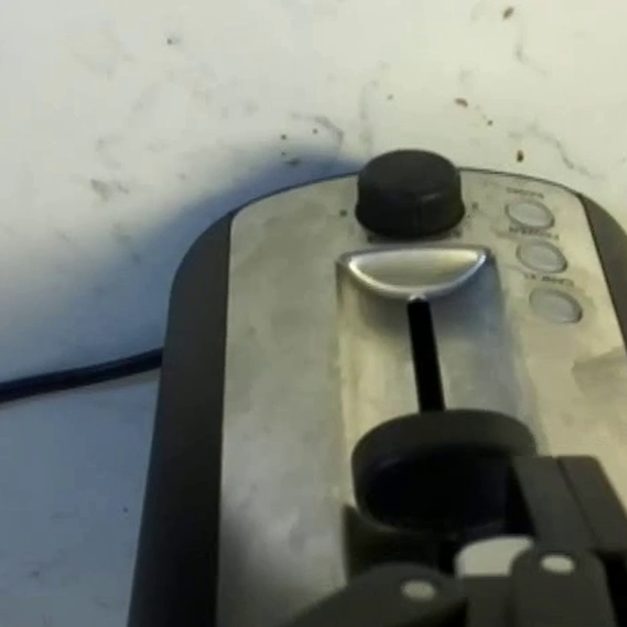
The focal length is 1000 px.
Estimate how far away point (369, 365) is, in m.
0.232
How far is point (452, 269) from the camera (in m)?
0.256
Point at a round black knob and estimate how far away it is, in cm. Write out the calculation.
Pixel: (406, 185)
Opposite edges: (357, 194), (460, 194)
Size in the image = 460 − 357 = 103 px
True size ≈ 2.7 cm
Distance from the camera = focal length × true size / size in the image = 1000 × 2.7 / 103 = 26.2 cm
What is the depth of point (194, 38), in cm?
27.2
